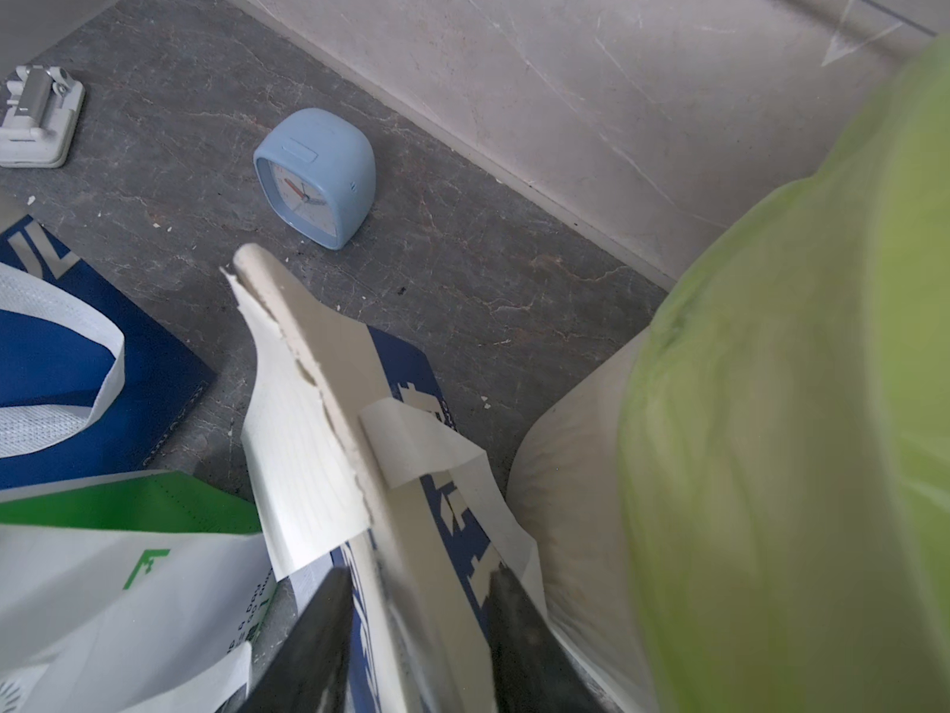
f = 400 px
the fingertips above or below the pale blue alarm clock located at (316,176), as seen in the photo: below
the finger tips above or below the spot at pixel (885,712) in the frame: above
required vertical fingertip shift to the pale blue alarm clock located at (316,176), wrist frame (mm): up by 66
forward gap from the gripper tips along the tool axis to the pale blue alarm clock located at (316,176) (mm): 287
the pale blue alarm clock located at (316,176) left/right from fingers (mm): left by 91
